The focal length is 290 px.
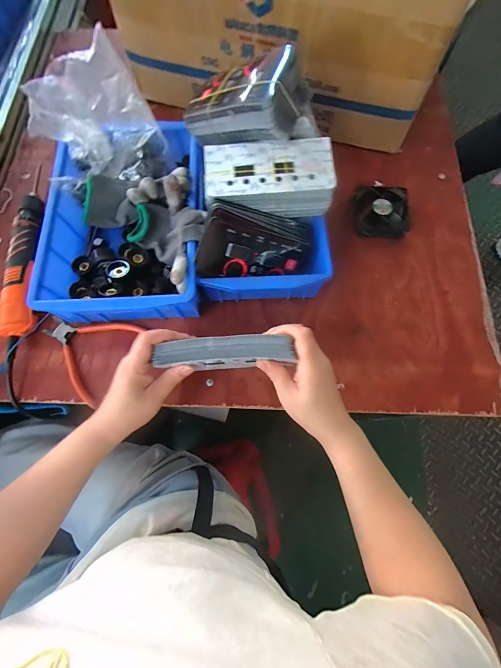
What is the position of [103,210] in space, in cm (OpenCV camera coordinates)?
(-21.0, -17.7, 42.0)

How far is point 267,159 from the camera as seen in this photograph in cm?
35.7

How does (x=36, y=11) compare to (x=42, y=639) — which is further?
(x=36, y=11)

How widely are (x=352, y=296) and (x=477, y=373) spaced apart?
0.639ft

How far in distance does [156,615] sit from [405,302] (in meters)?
0.444

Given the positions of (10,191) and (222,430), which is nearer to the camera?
(10,191)

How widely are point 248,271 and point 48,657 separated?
366 mm

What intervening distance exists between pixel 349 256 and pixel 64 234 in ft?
1.396

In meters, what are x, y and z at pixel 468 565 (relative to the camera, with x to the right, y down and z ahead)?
(0.686, 0.727, 0.924)

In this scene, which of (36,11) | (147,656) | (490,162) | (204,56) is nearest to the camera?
(147,656)

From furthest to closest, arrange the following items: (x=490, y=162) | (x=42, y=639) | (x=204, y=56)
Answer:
1. (x=490, y=162)
2. (x=204, y=56)
3. (x=42, y=639)

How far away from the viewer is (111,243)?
47.0 centimetres

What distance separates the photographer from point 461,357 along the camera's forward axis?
1.336 ft

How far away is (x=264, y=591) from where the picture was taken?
0.676ft

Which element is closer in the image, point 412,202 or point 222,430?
point 412,202

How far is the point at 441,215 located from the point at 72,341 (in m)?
0.604

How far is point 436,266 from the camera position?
1.484ft

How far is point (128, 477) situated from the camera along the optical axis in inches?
18.33

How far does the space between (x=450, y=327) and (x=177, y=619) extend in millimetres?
449

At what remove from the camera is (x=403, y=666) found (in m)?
0.163

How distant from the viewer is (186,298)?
364mm

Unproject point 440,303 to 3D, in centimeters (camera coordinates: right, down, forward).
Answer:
(28.1, -4.5, 43.4)

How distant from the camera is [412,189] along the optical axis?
1.632 feet
